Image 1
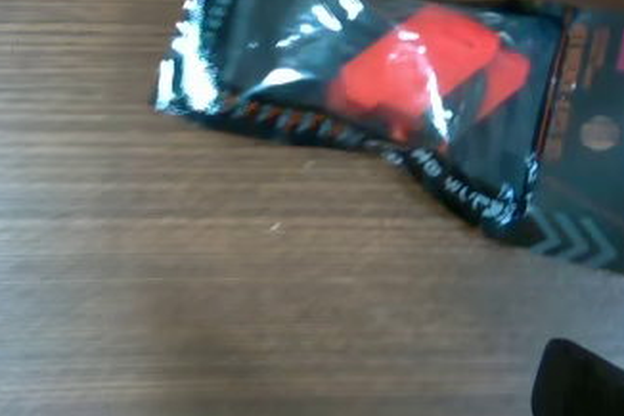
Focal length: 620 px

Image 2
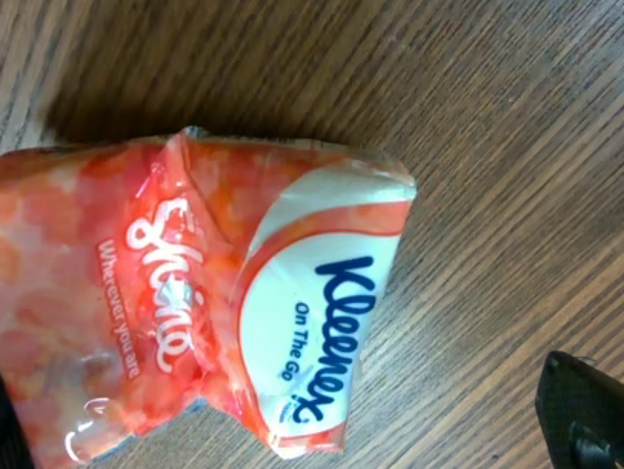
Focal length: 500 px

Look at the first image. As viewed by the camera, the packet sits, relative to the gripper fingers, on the right.
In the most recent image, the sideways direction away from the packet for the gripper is right.
